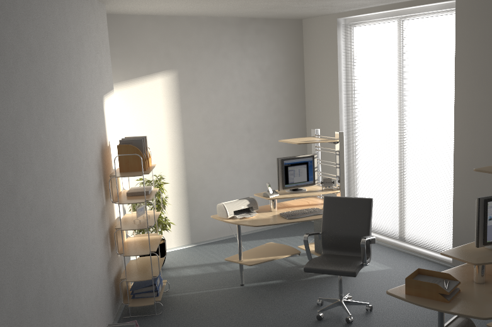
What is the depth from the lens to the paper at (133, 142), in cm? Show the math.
Edges: (120, 143), (147, 143)
True span across the line of sight ≈ 26.3 cm
Span in pixels = 147 - 120 = 27 px
Focal length ≈ 560 px
Depth = focal length * true span / span in pixels = 560 * 26.3 / 27 = 545.5 cm
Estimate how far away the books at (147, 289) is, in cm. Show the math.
Edges: (131, 292), (162, 284)
True span across the line of sight ≈ 32.8 cm
Span in pixels = sqrt((162 - 131)^2 + (292 - 284)^2) = 32 px
Depth = focal length * true span / span in pixels = 560 * 32.8 / 32 = 574.0 cm
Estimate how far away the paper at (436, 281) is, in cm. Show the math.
Edges: (413, 278), (455, 286)
True span across the line of sight ≈ 29.3 cm
Span in pixels = sqrt((455 - 413)^2 + (286 - 278)^2) = 43 px
Depth = focal length * true span / span in pixels = 560 * 29.3 / 43 = 381.6 cm
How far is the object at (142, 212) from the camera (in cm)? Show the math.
Edges: (138, 206), (138, 218)
True span across the line of sight ≈ 12.1 cm
Span in pixels = 218 - 206 = 12 px
Depth = focal length * true span / span in pixels = 560 * 12.1 / 12 = 564.7 cm
